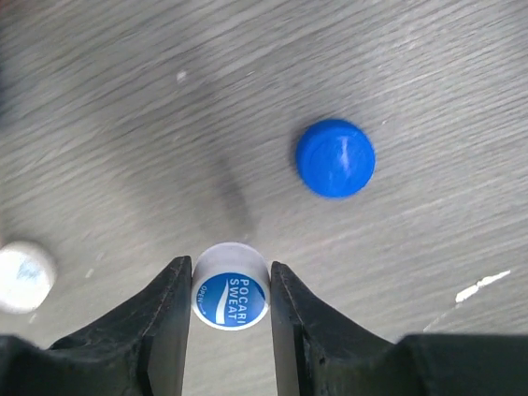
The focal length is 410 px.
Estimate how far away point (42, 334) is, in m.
0.214
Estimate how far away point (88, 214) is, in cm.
18.3
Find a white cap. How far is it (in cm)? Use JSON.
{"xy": [17, 273], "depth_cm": 18.6}
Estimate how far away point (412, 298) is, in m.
0.194
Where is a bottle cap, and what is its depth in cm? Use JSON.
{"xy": [229, 273], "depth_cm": 14.1}
